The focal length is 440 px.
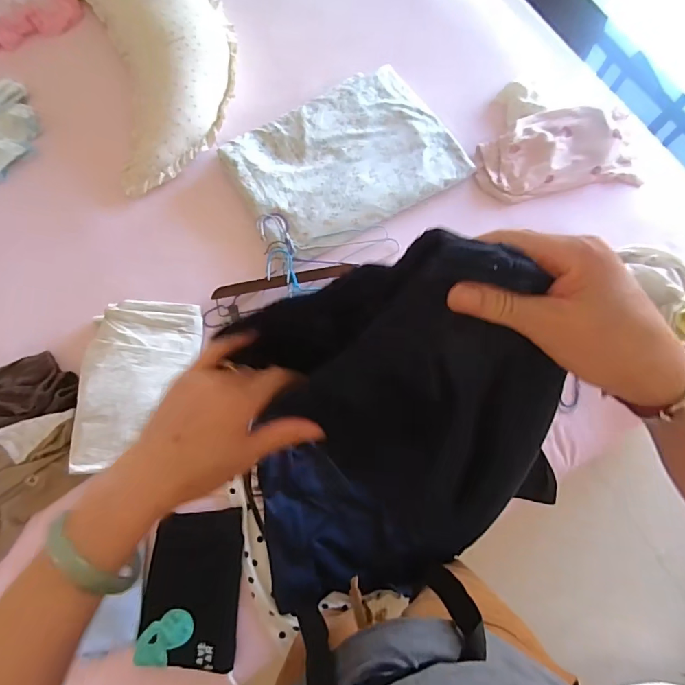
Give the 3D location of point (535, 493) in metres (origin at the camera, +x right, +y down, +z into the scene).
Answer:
(0.365, 0.285, 0.865)

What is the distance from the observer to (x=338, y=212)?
968 mm

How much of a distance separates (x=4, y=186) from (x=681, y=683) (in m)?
1.950

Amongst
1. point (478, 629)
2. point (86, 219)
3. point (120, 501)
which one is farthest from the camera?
point (86, 219)

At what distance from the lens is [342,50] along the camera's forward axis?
114.1 centimetres

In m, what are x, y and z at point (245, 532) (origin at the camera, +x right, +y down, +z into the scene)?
(-0.178, 0.346, 0.819)

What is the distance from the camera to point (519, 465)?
0.357 metres

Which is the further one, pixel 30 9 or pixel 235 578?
pixel 30 9

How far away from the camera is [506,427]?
32.1 centimetres

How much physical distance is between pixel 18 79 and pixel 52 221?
39.3 cm

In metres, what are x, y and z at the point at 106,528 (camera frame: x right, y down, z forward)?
(-0.145, 0.114, 0.273)

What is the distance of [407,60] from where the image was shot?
1152mm

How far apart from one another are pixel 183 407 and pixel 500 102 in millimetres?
1129

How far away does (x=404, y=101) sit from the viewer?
104.4 centimetres

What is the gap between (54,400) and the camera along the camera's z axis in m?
0.840

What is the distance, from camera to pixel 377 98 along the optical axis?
3.413 ft

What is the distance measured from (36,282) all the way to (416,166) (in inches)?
36.14

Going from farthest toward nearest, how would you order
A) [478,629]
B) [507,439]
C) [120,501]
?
[478,629] → [507,439] → [120,501]

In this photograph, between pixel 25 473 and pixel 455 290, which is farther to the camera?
pixel 25 473

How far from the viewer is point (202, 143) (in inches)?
39.79

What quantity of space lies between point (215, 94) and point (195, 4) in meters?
0.235

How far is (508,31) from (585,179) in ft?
1.562

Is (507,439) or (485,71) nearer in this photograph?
(507,439)
